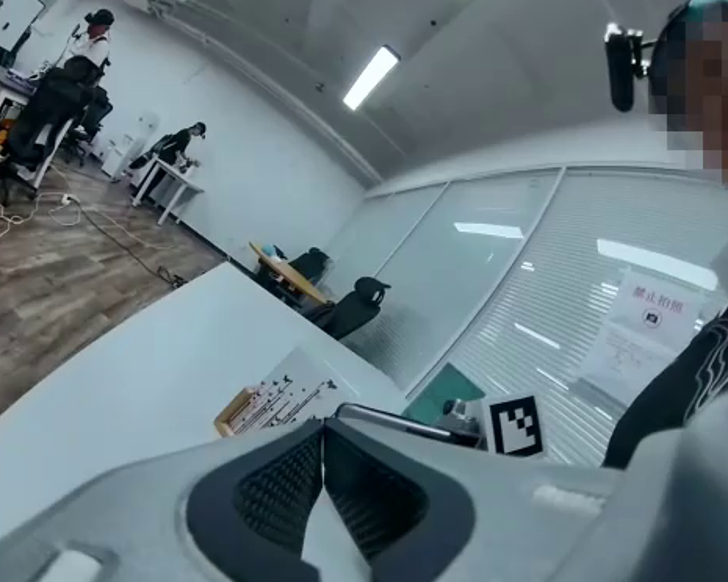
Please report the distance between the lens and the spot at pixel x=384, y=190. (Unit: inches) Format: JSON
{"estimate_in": 141.3}
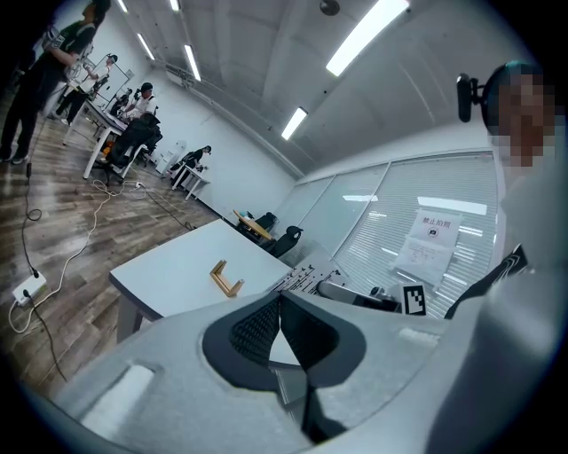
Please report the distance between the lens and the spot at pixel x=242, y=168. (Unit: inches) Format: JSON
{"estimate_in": 165.5}
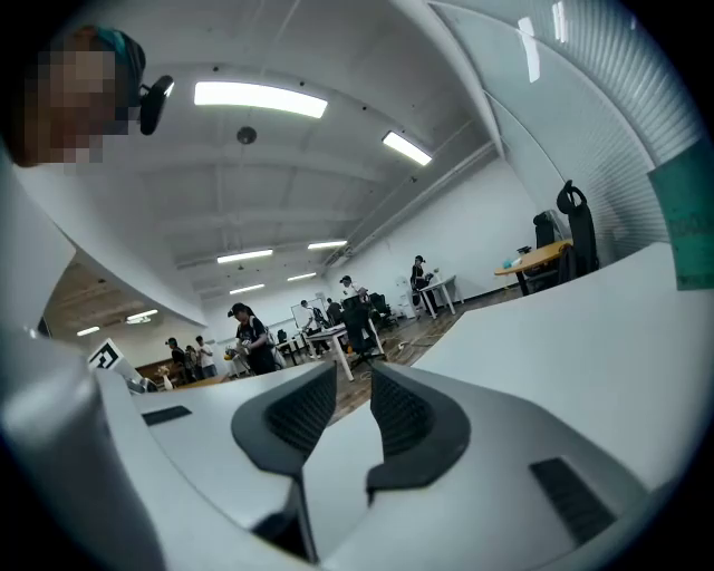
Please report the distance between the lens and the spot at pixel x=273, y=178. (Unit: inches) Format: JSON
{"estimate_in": 115.1}
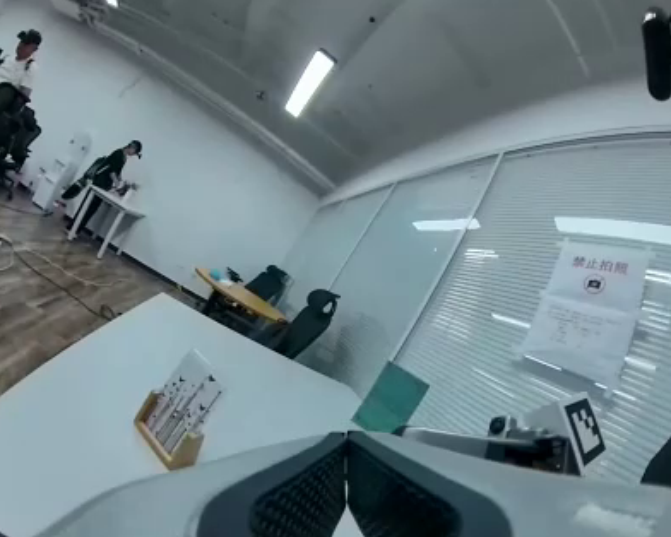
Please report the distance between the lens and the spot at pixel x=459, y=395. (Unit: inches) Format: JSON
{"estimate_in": 32.4}
